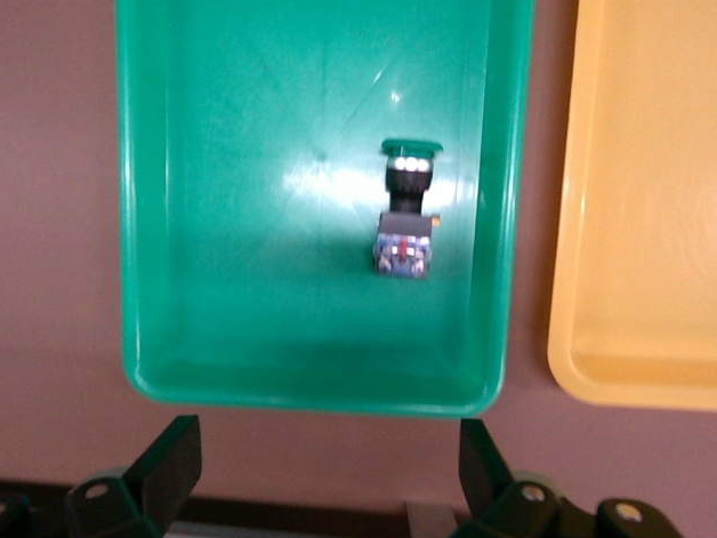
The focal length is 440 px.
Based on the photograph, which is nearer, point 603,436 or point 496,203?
point 496,203

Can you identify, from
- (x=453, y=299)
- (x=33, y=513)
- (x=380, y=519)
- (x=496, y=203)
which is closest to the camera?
(x=33, y=513)

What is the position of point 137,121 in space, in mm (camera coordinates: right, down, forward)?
(-139, -93, 278)

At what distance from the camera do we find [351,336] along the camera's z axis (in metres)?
0.309

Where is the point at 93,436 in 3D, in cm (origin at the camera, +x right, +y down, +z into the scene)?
(-19.7, 12.4, 32.7)

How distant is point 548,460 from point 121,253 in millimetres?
327

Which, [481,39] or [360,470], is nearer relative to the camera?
[481,39]

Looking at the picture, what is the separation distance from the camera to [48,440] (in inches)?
12.93

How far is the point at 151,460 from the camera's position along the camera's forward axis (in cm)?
12.1

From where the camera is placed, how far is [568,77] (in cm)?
28.0

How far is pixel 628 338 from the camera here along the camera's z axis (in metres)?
0.301

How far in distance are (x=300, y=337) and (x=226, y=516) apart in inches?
5.90

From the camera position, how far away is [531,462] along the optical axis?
31.6 cm

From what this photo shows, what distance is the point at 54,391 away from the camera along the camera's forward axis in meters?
0.324

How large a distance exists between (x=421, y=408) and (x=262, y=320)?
12.4 cm

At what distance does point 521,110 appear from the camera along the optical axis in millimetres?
266

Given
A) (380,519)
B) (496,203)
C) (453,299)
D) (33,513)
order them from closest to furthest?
(33,513), (496,203), (453,299), (380,519)

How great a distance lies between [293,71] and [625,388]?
300 millimetres

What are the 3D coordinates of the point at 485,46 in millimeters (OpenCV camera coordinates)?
(82, -144, 283)

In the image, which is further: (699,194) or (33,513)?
(699,194)

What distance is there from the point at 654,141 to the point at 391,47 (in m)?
0.184

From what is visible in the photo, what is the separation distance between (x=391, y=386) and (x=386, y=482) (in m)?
0.078

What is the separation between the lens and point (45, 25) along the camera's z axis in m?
0.294
